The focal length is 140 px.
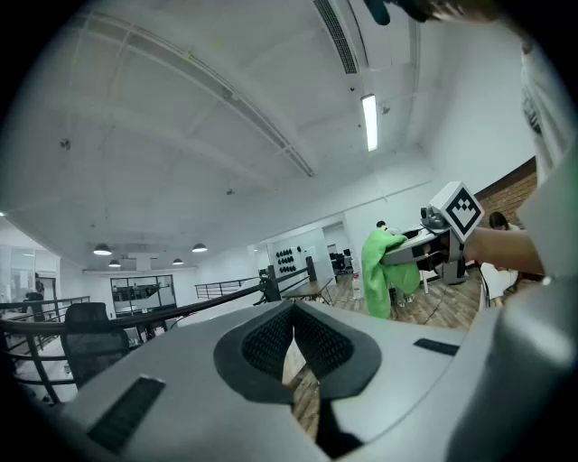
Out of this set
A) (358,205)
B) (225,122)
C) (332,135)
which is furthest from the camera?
(358,205)

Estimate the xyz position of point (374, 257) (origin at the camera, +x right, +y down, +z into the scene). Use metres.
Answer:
(0.142, 0.044, 0.210)

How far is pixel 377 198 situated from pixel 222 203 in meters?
4.762

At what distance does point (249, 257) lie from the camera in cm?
529.7

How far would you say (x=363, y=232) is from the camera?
319.3cm

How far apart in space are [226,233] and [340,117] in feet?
17.328

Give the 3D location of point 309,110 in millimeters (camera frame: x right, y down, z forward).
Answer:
(323, -2177, 1952)

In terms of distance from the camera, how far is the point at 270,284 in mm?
1371

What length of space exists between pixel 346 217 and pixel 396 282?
3.464m

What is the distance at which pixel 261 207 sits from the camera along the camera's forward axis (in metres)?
4.557

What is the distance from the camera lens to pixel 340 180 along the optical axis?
11.565 feet

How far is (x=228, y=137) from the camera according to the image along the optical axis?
2217mm

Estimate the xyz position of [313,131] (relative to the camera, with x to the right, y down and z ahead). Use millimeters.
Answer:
(469, -2098, 2440)

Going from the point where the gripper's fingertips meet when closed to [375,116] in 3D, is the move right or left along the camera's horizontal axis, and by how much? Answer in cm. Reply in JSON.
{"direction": "right", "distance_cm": 127.3}

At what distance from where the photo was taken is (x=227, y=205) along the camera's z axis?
4.605m

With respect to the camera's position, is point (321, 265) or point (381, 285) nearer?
point (381, 285)

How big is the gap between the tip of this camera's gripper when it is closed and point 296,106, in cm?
281.7

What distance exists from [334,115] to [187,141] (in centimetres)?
286.1

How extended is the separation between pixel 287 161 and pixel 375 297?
3.658 meters

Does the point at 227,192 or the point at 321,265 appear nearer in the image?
the point at 227,192

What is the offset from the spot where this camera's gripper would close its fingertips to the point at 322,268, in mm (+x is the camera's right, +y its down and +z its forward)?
(1338, 1505, 5508)

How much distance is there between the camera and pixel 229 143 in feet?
7.749

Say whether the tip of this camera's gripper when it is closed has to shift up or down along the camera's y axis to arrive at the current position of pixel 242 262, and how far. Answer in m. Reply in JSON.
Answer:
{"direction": "down", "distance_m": 1.198}

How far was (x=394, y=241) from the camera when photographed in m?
0.204

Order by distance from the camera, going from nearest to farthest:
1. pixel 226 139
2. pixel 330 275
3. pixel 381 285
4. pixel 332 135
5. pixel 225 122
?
pixel 381 285 → pixel 225 122 → pixel 226 139 → pixel 332 135 → pixel 330 275

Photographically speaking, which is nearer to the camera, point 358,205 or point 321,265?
point 358,205

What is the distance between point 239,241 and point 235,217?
0.964m
